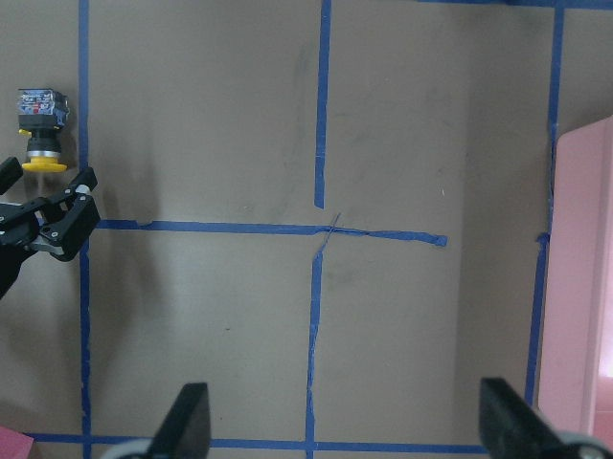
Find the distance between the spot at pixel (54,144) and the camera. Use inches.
17 inches
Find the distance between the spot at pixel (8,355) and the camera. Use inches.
18 inches
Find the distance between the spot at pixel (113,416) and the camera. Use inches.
19 inches
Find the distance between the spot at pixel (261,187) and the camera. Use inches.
18 inches
